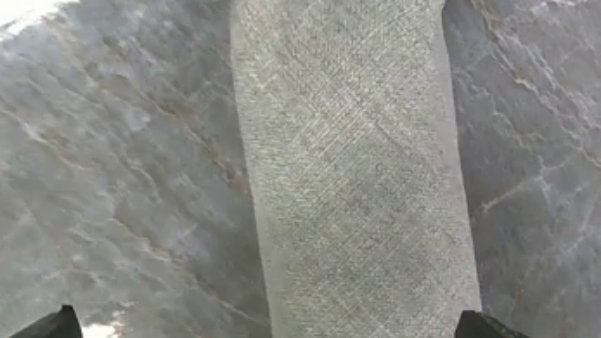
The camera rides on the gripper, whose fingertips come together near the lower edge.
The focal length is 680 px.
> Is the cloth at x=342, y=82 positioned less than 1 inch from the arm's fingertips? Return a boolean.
false
